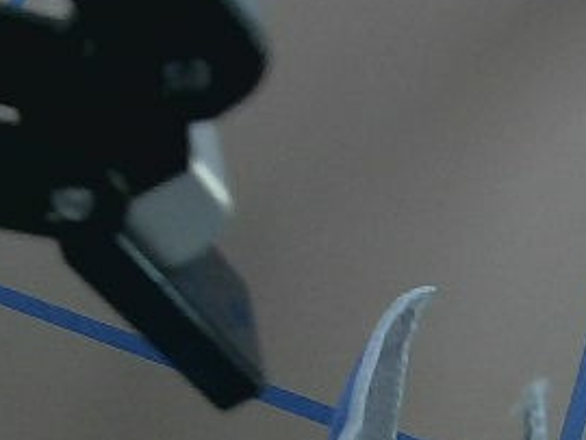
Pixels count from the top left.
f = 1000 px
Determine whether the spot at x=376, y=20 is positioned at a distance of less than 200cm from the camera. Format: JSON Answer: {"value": true}
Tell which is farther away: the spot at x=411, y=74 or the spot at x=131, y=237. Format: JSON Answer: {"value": "spot at x=411, y=74"}
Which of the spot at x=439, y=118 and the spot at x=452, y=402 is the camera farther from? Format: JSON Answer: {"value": "spot at x=439, y=118"}
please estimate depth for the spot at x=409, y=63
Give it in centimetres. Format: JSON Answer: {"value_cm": 60.3}
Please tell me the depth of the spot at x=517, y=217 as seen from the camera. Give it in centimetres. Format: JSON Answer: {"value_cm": 55.0}
